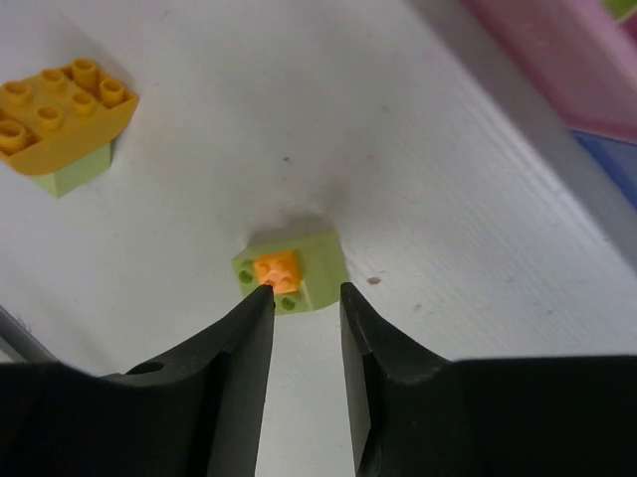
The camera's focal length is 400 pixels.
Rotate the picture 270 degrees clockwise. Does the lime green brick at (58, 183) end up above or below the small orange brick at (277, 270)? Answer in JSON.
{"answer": "below"}
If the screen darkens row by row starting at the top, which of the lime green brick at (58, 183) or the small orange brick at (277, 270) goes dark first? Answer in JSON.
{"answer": "the lime green brick"}
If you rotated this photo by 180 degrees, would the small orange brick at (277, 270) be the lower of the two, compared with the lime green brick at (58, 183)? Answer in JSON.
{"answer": "no"}
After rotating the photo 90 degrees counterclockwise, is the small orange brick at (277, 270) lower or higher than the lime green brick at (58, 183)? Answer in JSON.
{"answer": "higher"}
